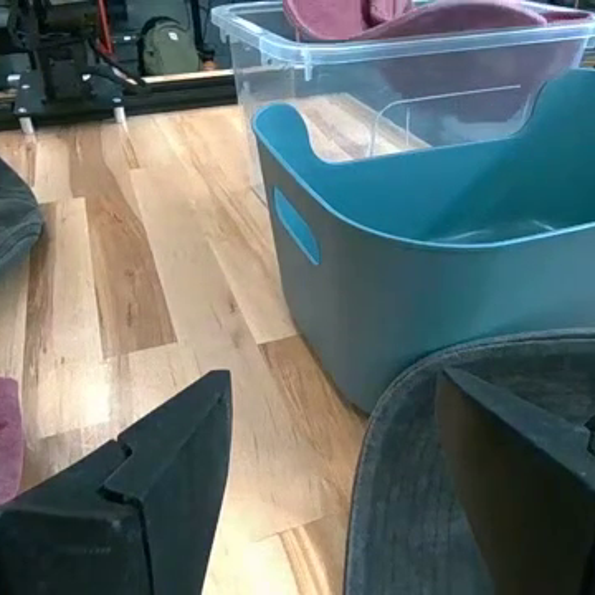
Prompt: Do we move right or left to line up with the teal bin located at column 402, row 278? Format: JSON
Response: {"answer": "right"}

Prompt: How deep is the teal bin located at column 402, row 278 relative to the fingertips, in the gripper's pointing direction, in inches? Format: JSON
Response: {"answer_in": 4}

